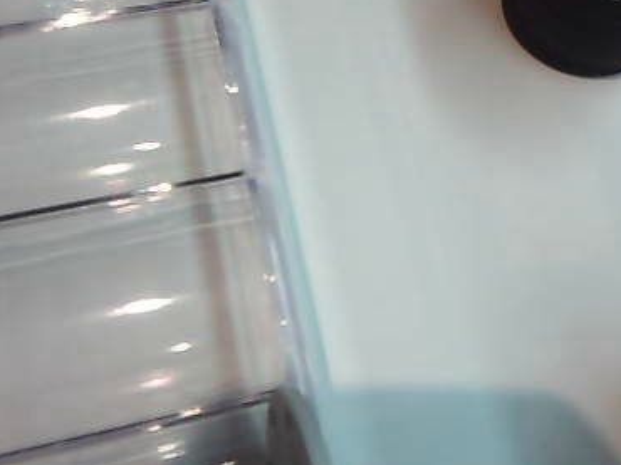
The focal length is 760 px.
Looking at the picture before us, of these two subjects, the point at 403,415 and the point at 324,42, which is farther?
the point at 324,42

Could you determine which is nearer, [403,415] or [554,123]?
[403,415]

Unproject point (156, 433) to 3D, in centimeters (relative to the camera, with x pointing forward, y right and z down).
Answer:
(13.9, -2.7, 3.5)

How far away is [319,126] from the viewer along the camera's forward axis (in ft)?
0.53

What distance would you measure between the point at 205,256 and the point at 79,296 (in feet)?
0.08

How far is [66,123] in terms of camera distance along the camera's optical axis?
0.16 metres

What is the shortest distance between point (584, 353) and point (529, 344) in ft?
0.04

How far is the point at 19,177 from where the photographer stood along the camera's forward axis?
15.6cm

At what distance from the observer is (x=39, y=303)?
0.15 meters

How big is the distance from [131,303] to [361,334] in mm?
43

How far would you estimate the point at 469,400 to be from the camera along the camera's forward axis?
0.463 ft

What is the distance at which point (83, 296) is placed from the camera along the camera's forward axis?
14.7 cm

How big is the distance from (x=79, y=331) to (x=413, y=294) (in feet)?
0.20

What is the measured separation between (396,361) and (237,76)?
2.71 inches

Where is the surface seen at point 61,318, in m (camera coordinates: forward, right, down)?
(0.146, -0.045, 0.015)

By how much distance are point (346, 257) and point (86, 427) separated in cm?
5.5

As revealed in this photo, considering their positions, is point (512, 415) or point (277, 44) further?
point (277, 44)

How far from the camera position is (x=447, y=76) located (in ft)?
0.54

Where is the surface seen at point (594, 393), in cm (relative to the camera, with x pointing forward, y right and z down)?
(14.1, 5.3, 3.0)

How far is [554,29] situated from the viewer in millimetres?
156

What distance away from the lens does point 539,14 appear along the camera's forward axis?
0.16m
